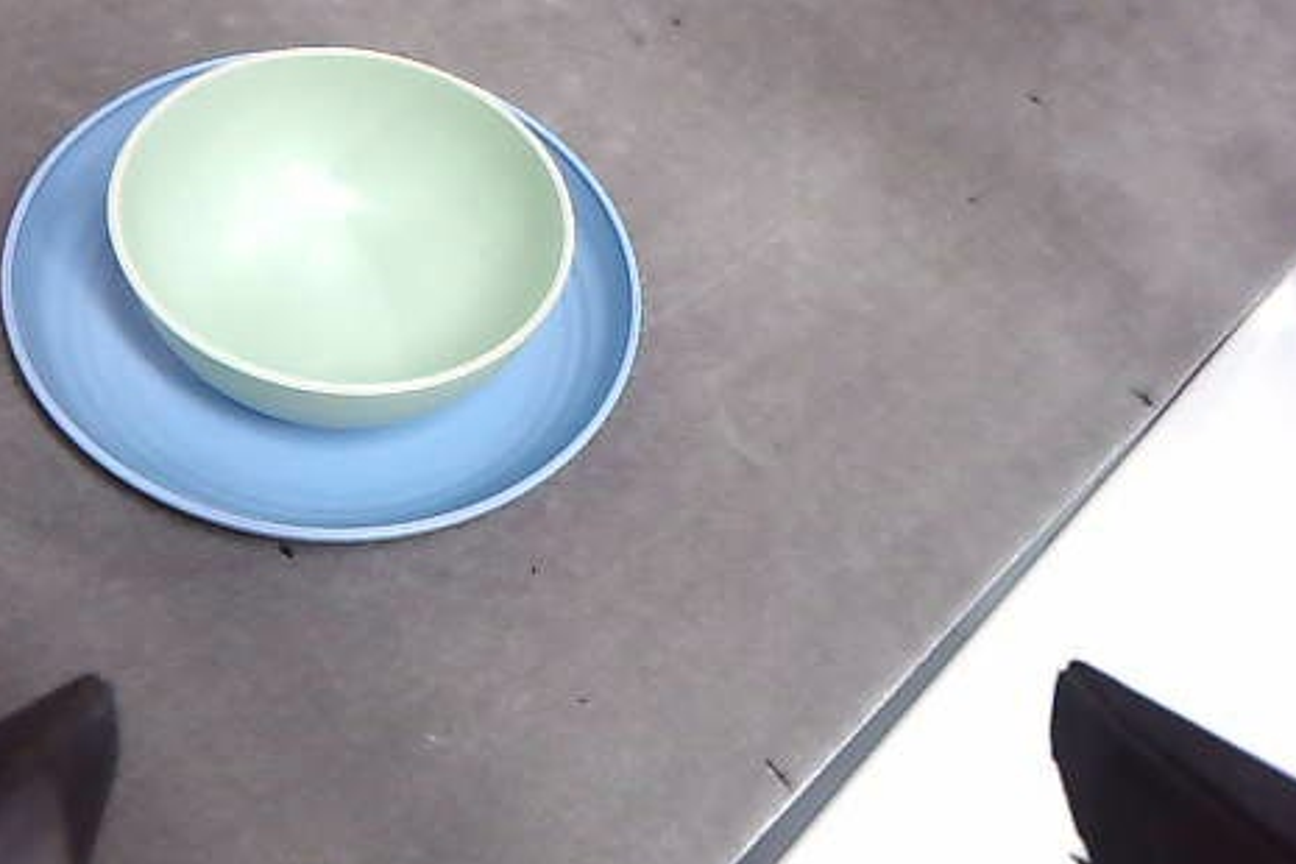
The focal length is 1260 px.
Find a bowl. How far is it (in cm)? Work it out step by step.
Pixel: (341, 229)
Edge pixels: (192, 81), (490, 378)
Size in the image = sqrt((490 - 192)^2 + (378 - 81)^2) = 421 px
Actual size ≈ 13.6 cm
Depth = focal length * actual size / size in the image = 1260 * 13.6 / 421 = 40.7 cm
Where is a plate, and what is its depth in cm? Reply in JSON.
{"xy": [243, 469], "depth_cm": 38.3}
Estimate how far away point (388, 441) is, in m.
0.40
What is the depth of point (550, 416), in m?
0.41
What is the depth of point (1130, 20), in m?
0.62
